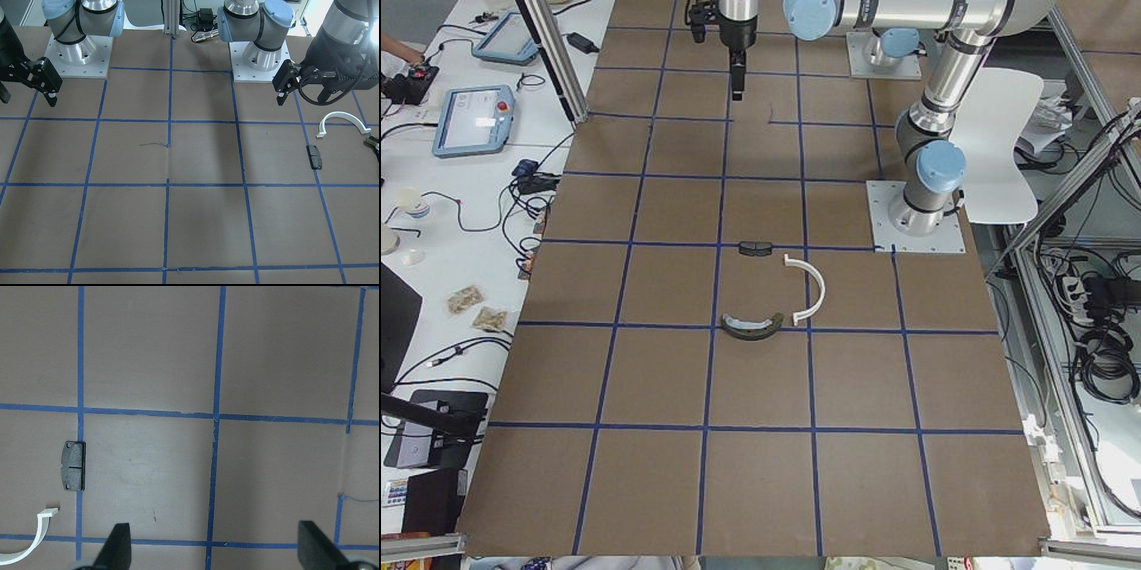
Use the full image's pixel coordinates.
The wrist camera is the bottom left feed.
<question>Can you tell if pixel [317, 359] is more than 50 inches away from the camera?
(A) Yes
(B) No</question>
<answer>(B)</answer>
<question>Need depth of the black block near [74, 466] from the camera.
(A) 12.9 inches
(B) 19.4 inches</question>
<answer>(B)</answer>
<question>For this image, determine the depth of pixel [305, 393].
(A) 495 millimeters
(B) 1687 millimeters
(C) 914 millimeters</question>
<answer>(A)</answer>
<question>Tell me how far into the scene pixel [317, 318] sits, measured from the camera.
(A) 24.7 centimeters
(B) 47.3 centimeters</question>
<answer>(B)</answer>
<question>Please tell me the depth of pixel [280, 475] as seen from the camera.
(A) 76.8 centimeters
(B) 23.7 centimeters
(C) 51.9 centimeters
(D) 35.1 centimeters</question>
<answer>(C)</answer>
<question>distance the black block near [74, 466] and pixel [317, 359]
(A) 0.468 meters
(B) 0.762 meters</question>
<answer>(A)</answer>
